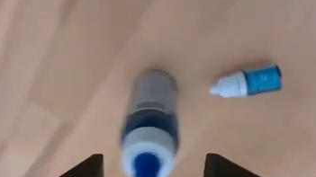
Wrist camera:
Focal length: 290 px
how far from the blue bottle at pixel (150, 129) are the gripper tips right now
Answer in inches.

About 1.6 in.

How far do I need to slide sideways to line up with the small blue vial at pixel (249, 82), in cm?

7.5 cm right.

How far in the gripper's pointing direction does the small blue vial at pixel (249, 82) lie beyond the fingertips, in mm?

About 104 mm.

